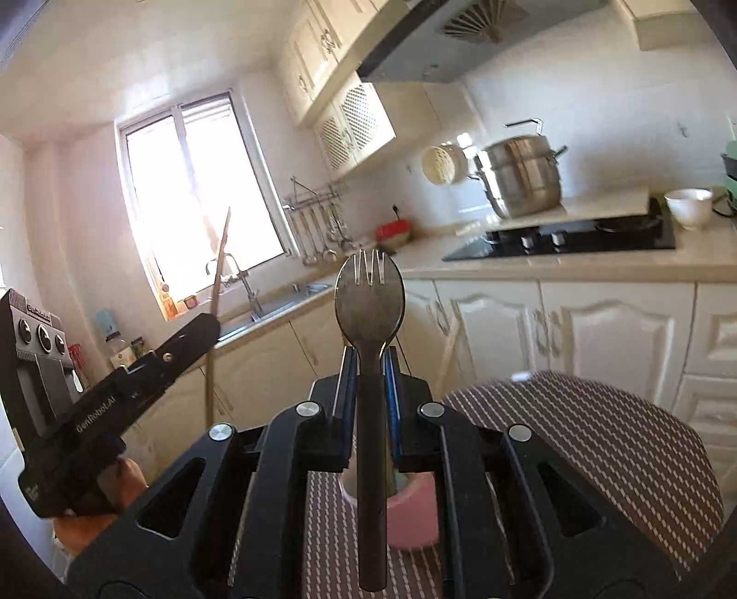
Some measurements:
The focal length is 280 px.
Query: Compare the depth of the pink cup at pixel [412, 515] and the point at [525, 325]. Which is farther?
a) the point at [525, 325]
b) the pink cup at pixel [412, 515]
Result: a) the point at [525, 325]
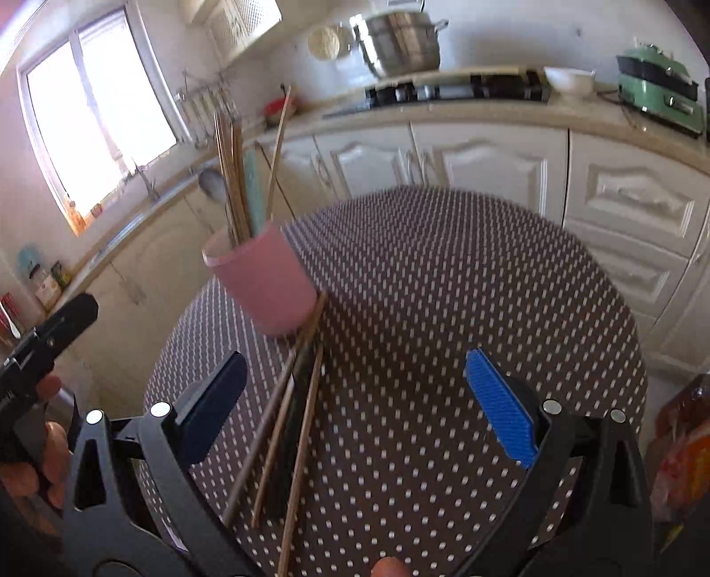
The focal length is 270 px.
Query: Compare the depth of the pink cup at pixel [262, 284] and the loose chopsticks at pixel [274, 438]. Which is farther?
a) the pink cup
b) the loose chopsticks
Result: a) the pink cup
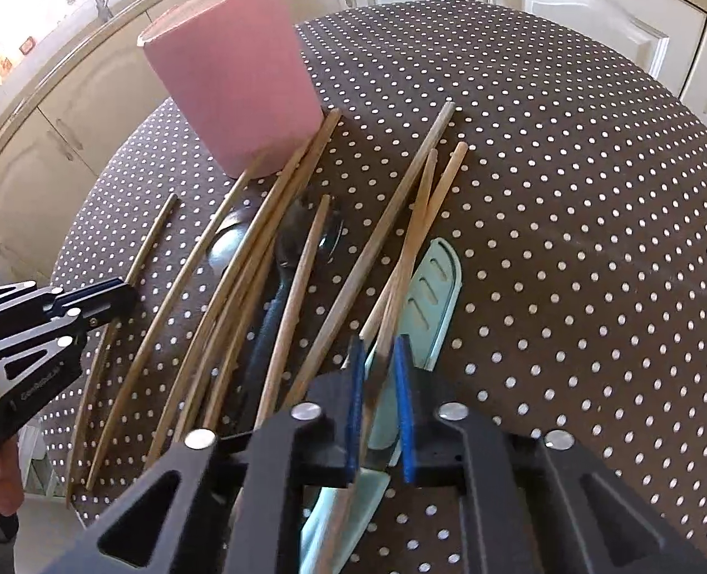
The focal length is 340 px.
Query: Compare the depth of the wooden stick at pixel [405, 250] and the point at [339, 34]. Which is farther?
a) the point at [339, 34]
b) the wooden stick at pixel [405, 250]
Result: a) the point at [339, 34]
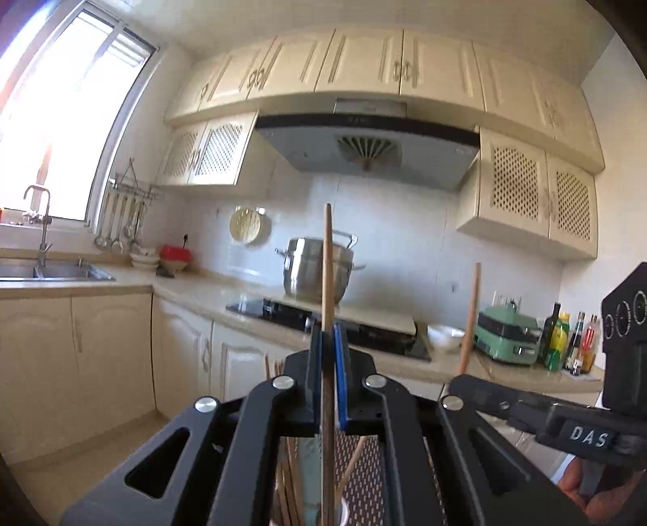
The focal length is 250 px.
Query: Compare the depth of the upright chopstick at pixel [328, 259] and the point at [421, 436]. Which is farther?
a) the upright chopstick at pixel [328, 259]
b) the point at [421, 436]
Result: a) the upright chopstick at pixel [328, 259]
